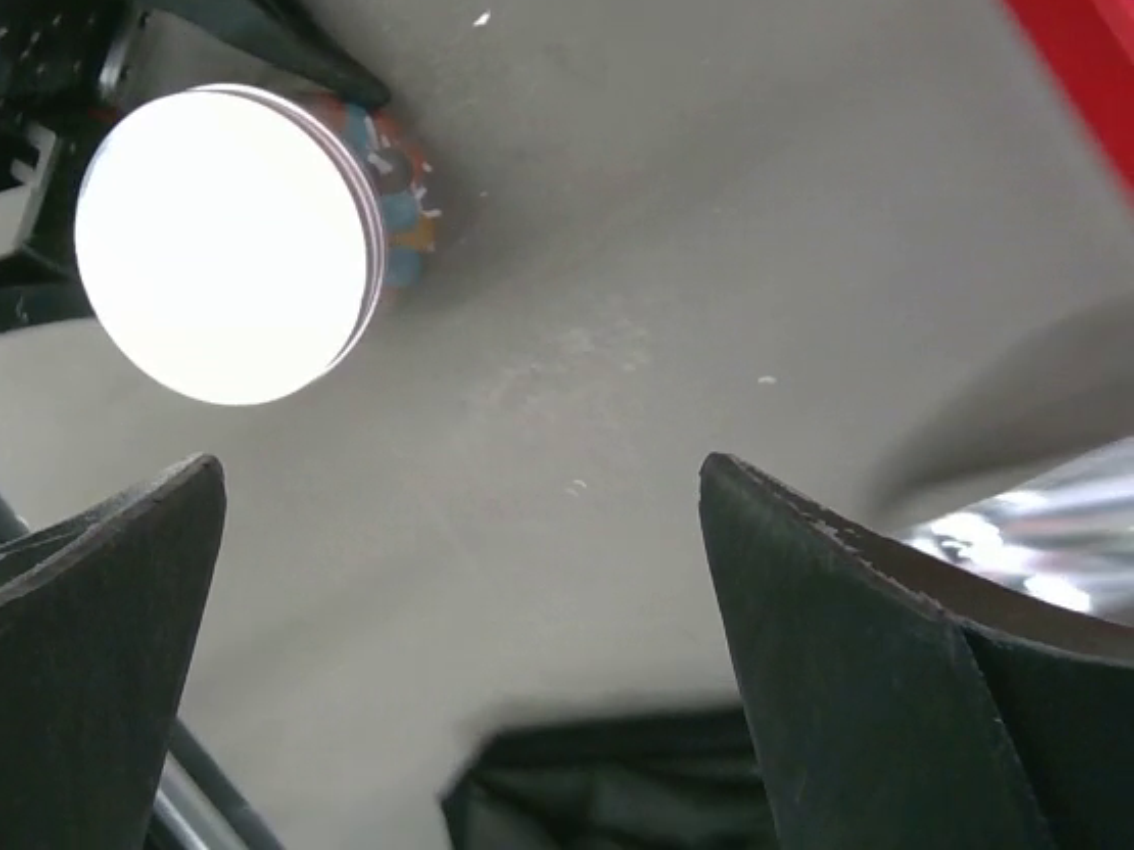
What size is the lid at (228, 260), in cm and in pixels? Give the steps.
Actual size ≈ 8.3 cm
Endpoints: (191, 93), (260, 402)
Apparent size = √((260 - 191)² + (402 - 93)²) = 317 px
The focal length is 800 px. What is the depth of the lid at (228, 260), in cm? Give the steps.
Depth = focal length · actual size / apparent size = 800 · 8.3 / 317 = 20.9 cm
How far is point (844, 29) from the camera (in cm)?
26.6
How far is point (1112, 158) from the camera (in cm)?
26.0
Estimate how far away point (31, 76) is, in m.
0.219
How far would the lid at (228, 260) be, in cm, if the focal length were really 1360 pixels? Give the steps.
Depth = focal length · actual size / apparent size = 1360 · 8.3 / 317 = 35.6 cm
